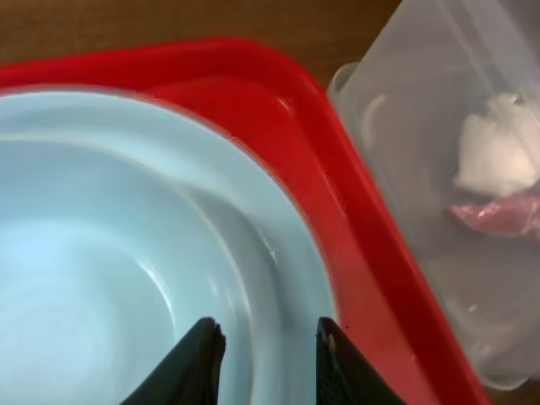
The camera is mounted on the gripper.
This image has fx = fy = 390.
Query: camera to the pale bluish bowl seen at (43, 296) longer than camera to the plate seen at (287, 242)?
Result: No.
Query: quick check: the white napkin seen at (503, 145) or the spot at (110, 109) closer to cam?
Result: spot at (110, 109)
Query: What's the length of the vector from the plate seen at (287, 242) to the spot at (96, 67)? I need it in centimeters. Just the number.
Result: 11.3
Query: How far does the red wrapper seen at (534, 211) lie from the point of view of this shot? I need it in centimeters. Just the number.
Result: 21.8
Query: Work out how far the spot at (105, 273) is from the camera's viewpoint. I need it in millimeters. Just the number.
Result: 151
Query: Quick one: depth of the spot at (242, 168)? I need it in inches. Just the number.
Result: 6.7
